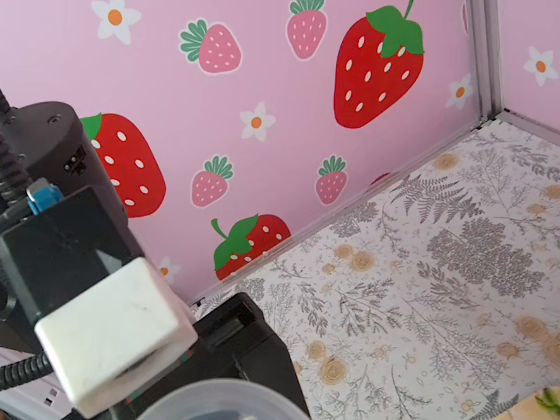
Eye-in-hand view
- how much farther is the surface at x=212, y=184 compared to the surface at x=409, y=386
- 20.8 centimeters
- depth of the surface at x=556, y=328
- 52.6 centimeters
- How much distance lies between the surface at x=556, y=328 and the surface at x=457, y=97, point to point?
- 46.5 centimeters
- Distance of the surface at x=457, y=97 from camera < 61 centimeters? Yes or no?
- No
- i need the depth for the surface at x=160, y=127
- 66.5 centimeters
- Determine the distance from the surface at x=409, y=386 to the surface at x=212, y=184.
- 42.8 centimeters
- From this vantage point, how far off is the surface at x=356, y=67?
- 74.8 centimeters
- Could you estimate how far the surface at x=164, y=3 is from the camera?
- 59.0 centimeters
